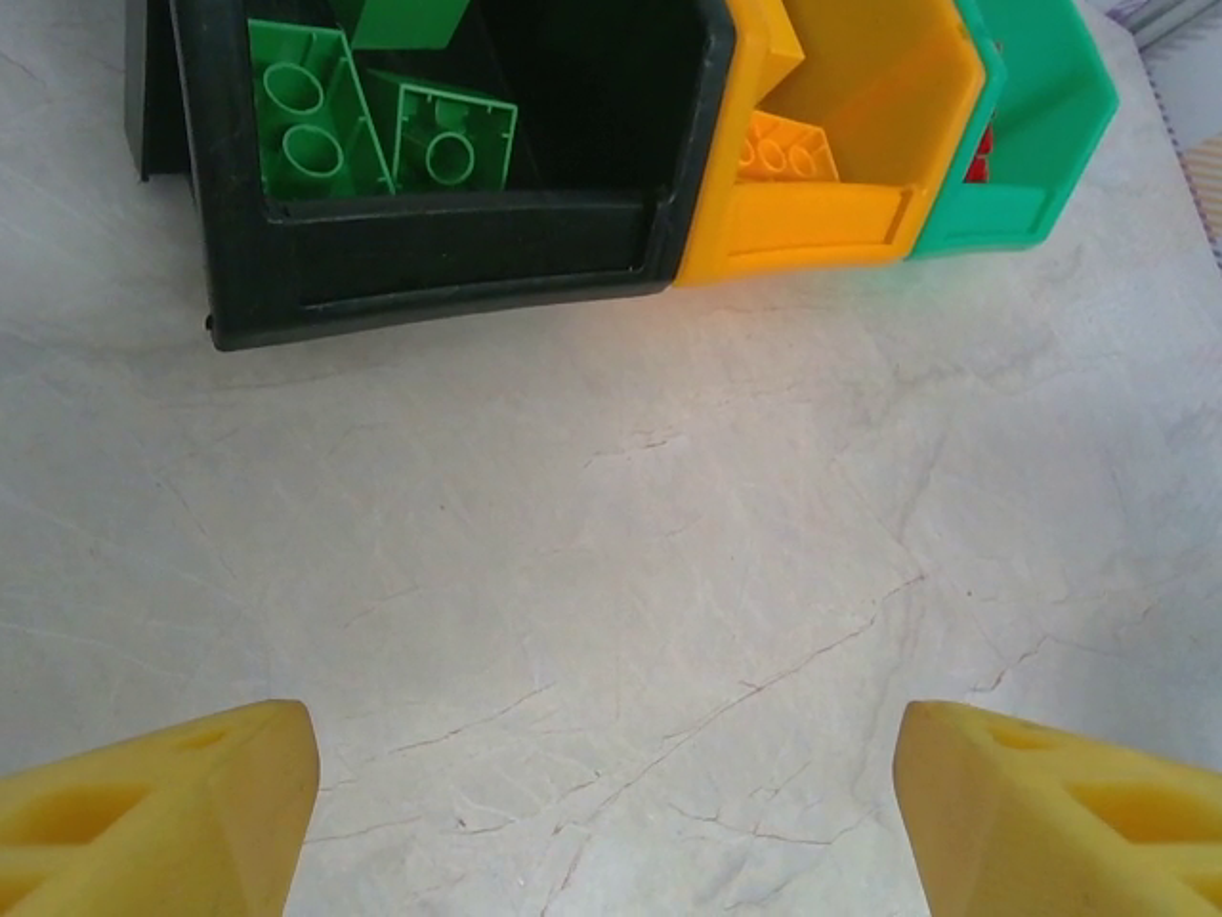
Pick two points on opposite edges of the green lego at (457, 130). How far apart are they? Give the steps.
True size ≈ 3.5 cm
Endpoints: (379, 130), (514, 130)
Size in the image = 514 - 379 = 135 px
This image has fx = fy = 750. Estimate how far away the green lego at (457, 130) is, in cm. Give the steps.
Depth = focal length × true size / size in the image = 750 × 3.5 / 135 = 19.4 cm
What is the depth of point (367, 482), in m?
0.181
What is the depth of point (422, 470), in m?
0.189
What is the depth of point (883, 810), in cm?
24.0
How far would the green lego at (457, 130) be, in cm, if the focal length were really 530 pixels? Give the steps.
Depth = focal length × true size / size in the image = 530 × 3.5 / 135 = 13.7 cm
